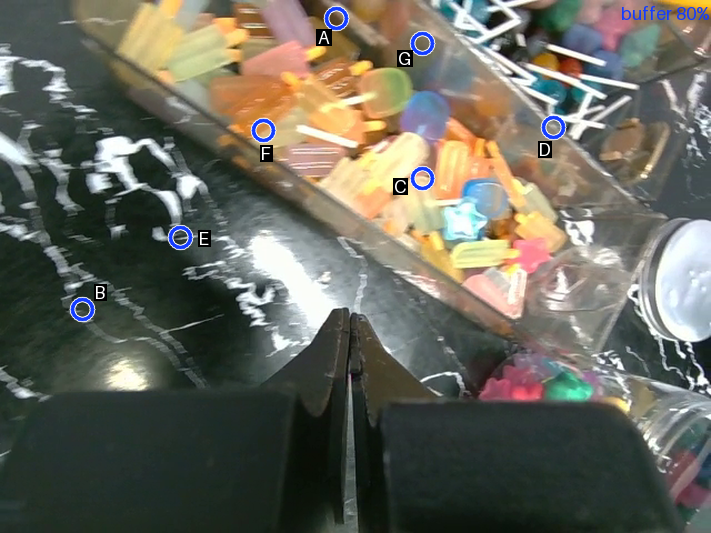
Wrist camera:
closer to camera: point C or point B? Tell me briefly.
Weighing point C against point B for camera distance, the nearer is point B.

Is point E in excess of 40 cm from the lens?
No.

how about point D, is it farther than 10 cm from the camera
Yes.

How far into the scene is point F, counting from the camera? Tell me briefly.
Point F lies at roughly 17.9 cm from the camera.

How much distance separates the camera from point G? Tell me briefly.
From the lens, point G is about 19.0 cm away.

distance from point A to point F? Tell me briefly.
Straight-line distance, point A to point F: 5.8 cm.

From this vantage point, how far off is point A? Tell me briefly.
The estimated depth of point A from the camera is 18.4 cm.

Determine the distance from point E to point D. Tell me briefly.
Point D lies at a distance from point E of about 17.4 cm.

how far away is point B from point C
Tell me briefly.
A straight line from point C to point B would be 15.7 cm long.

